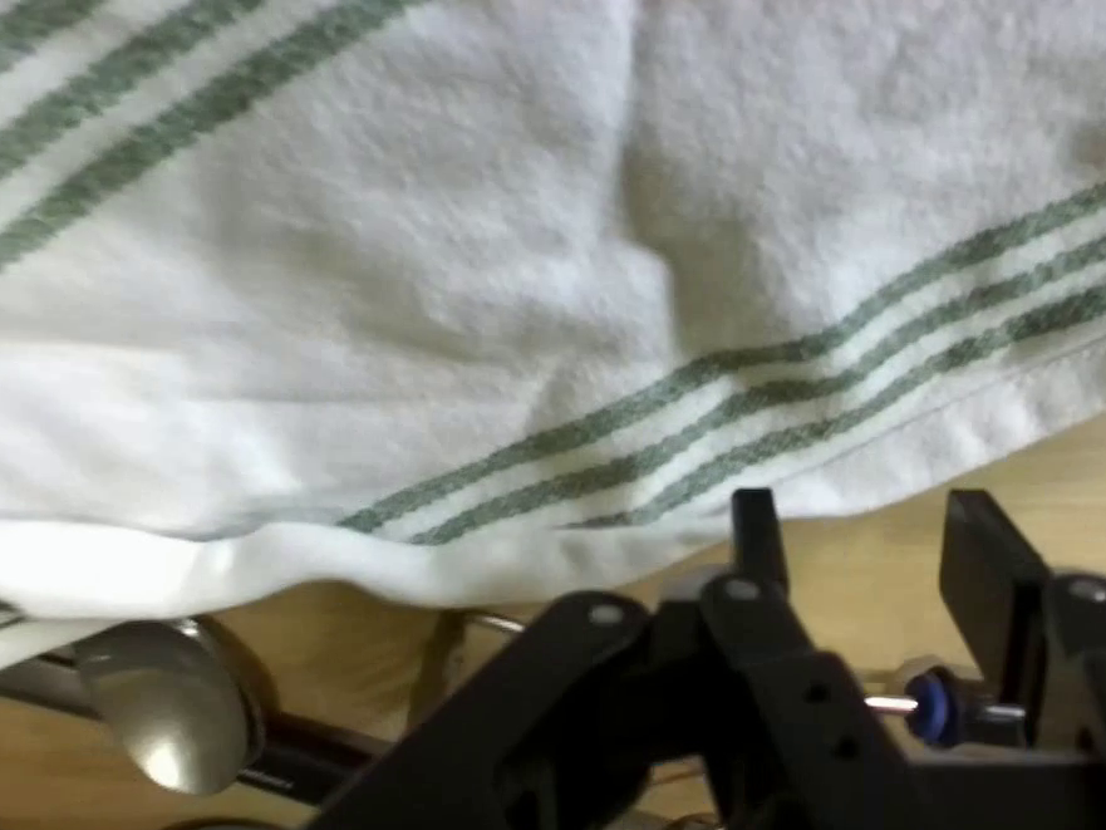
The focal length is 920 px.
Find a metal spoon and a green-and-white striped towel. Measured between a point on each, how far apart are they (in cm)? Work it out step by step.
Metal spoon: at (177, 711), depth ~ 25.0 cm
Green-and-white striped towel: at (389, 284), depth ~ 18.3 cm
Gap in the image plane ~ 13.1 cm
Depth gap = 25.0 - 18.3 = 6.7 cm
Total distance = sqrt(gap in the image plane**2 + depth gap**2) = sqrt(13.1**2 + 6.7**2) = 14.7 cm
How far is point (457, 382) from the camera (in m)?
0.20
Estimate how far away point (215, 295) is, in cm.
18.0
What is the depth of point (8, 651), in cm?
21.3
